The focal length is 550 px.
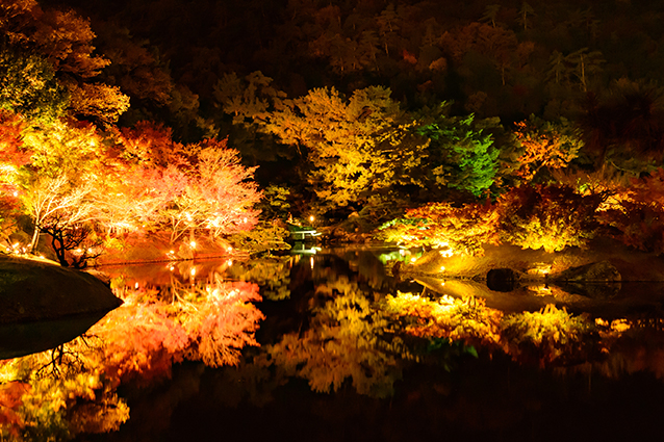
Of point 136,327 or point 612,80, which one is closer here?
point 136,327

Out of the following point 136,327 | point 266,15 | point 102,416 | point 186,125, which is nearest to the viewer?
point 102,416

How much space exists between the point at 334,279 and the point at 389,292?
2947mm

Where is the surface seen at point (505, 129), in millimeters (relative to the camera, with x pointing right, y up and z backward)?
(12402, 6555, -39125)

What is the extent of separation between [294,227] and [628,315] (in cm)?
2507

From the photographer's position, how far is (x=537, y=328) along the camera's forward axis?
752 centimetres

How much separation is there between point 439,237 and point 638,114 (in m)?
6.68

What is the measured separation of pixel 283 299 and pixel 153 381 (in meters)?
5.35

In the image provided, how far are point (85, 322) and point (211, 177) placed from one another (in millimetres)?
14180

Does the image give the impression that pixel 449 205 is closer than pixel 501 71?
Yes

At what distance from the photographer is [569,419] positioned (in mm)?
4273

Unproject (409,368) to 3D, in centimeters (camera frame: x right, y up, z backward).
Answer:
(82, -156, -575)

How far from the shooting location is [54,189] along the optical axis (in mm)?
14969

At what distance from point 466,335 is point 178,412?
4.00m

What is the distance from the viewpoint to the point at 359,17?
51.6 metres

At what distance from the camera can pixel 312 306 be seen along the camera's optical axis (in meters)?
9.94

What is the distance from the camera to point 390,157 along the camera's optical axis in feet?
95.5

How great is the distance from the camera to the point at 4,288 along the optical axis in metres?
8.18

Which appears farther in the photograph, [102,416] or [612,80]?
[612,80]

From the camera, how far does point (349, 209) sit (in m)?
31.3

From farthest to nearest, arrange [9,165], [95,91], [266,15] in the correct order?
1. [266,15]
2. [95,91]
3. [9,165]

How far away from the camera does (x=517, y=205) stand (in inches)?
533

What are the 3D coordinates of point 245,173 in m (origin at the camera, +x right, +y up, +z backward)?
(-3.62, 2.00, -22.78)
